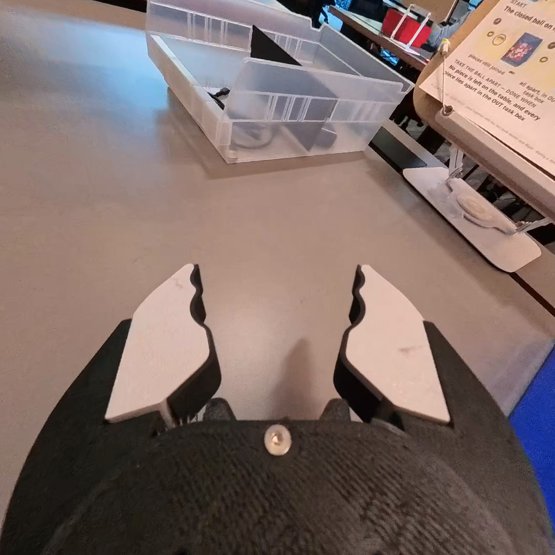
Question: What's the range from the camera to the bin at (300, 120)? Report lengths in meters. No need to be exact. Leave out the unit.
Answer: 0.28

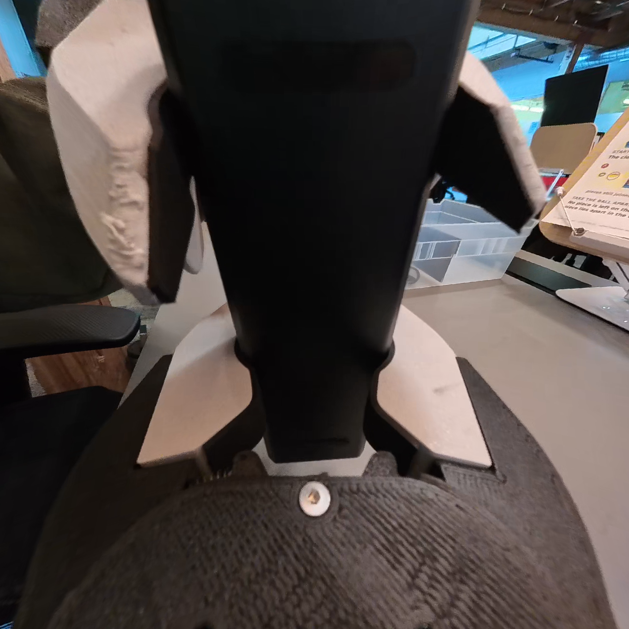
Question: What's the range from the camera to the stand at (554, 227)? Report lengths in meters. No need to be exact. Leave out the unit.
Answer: 0.37

